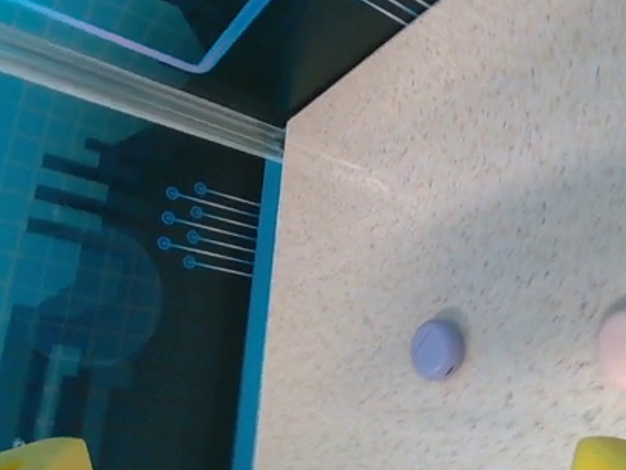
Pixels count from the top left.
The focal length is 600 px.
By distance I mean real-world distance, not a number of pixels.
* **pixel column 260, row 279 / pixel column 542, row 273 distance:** 48.3 cm
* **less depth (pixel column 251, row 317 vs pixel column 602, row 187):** pixel column 602, row 187
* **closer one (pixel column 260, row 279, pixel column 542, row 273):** pixel column 542, row 273
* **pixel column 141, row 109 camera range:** 83.3 cm
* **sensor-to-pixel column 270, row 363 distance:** 75.0 cm
